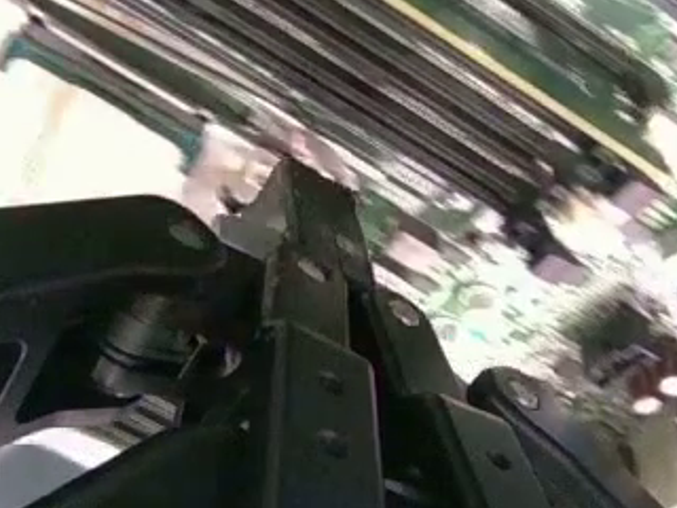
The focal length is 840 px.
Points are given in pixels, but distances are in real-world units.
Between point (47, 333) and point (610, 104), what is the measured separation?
4.23 inches

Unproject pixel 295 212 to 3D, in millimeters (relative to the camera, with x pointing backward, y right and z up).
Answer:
(-141, -8, 7)

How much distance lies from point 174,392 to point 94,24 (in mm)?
80

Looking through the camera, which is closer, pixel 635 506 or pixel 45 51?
pixel 635 506

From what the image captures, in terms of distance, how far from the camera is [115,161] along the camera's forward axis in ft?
0.555

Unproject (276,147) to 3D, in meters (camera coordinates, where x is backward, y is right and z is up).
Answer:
(-0.168, -0.013, 0.022)

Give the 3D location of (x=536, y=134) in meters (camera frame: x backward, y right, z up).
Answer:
(-0.160, 0.036, 0.022)

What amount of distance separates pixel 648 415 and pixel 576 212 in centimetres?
7.7

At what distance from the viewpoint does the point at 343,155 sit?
0.171 meters

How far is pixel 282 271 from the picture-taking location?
0.391 feet

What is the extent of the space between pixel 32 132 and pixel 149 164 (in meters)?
0.025

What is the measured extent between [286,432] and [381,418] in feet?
0.102

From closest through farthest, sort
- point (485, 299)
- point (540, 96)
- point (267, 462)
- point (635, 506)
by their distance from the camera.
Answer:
point (267, 462)
point (635, 506)
point (540, 96)
point (485, 299)

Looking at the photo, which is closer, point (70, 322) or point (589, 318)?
point (70, 322)

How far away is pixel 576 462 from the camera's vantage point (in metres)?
0.112

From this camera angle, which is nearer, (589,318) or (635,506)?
(635,506)

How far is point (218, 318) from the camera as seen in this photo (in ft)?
0.372

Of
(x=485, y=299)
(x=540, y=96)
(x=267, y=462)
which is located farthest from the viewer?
(x=485, y=299)

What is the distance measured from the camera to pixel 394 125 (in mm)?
164

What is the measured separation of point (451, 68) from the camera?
155 millimetres

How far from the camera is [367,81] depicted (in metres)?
0.159

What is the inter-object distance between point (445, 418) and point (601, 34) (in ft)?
0.278

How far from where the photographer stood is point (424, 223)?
18.1 centimetres
